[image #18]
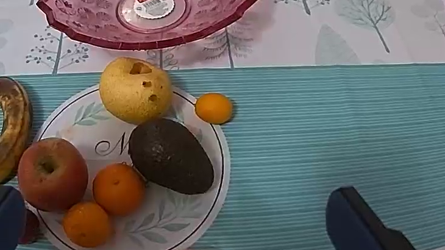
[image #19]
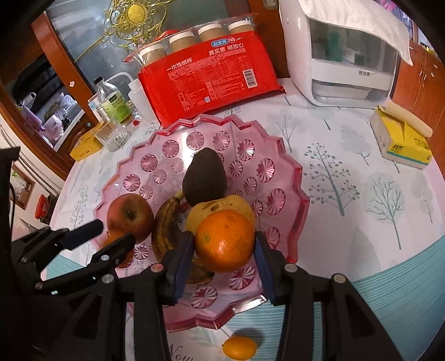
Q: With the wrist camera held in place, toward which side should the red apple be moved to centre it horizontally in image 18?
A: right
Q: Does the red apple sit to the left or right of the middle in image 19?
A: left
